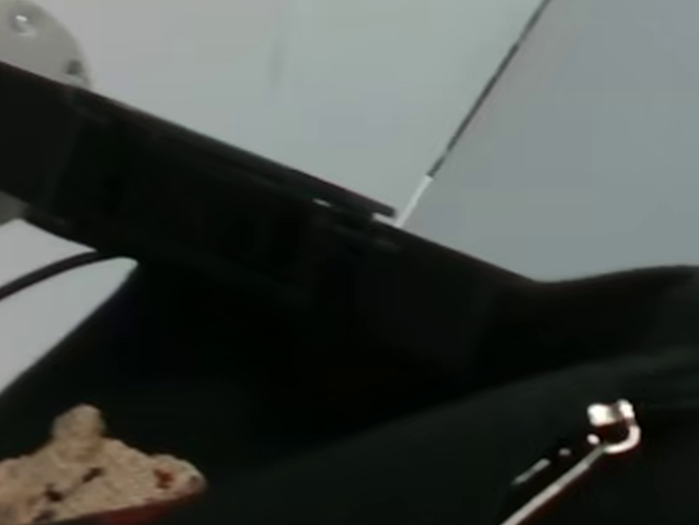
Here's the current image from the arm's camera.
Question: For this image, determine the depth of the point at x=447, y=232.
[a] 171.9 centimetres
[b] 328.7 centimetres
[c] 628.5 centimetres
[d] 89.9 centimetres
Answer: [d]

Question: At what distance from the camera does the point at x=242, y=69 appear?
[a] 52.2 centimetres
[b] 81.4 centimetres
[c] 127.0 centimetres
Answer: [b]

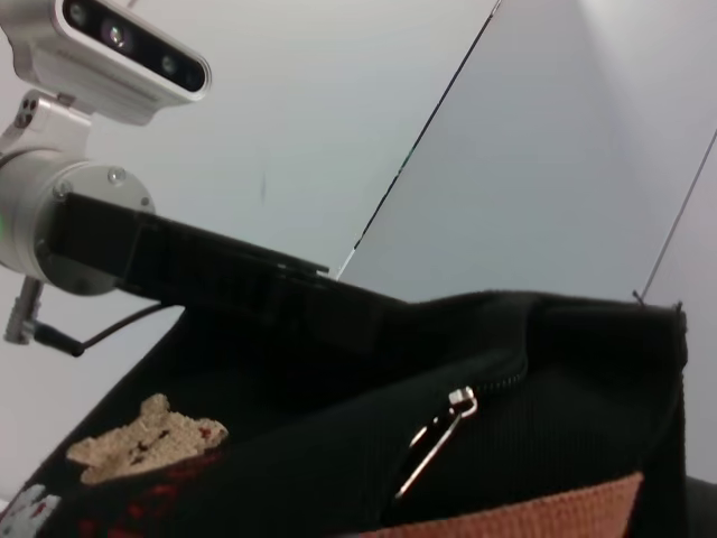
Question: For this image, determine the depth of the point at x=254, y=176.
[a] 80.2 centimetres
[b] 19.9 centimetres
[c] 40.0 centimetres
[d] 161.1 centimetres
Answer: [a]

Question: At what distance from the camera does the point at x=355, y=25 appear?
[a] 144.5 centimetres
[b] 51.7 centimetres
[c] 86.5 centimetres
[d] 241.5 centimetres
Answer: [c]

